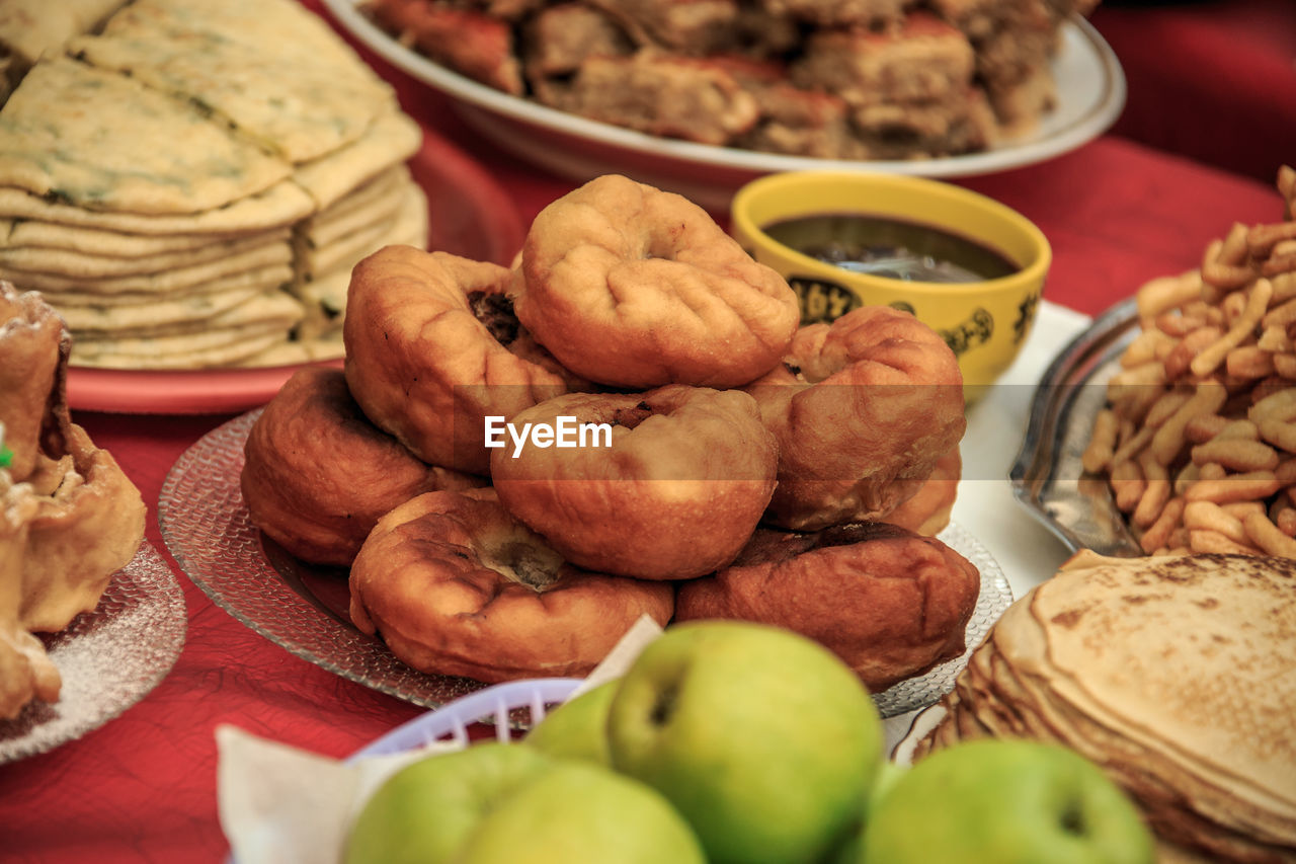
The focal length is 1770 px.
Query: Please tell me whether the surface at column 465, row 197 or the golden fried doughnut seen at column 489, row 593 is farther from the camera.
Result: surface at column 465, row 197
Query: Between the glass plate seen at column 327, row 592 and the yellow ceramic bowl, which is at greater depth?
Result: yellow ceramic bowl
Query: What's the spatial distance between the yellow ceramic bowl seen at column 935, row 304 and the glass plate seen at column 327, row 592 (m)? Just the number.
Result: 0.250
